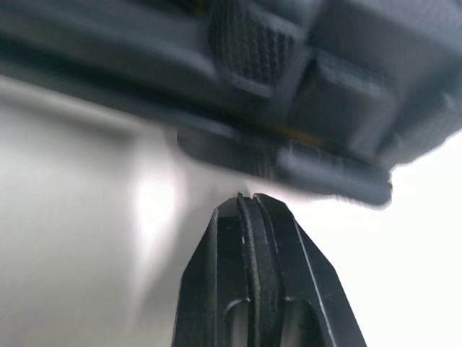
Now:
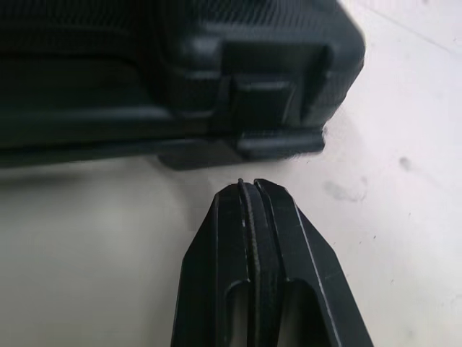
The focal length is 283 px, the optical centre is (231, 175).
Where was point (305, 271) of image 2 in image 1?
on the gripper
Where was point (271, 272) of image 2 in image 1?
on the gripper
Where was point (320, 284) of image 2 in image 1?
on the gripper
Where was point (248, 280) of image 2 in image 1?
on the gripper
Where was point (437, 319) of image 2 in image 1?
out of view
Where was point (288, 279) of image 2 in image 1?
on the gripper
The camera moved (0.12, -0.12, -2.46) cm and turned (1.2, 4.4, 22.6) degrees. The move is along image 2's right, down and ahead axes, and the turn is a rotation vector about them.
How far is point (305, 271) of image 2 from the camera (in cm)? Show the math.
In image 1: it moves with the camera, so can't triangulate
Depth ≈ 5.8 cm
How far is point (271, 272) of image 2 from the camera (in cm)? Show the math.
In image 1: it moves with the camera, so can't triangulate
Depth ≈ 5.8 cm
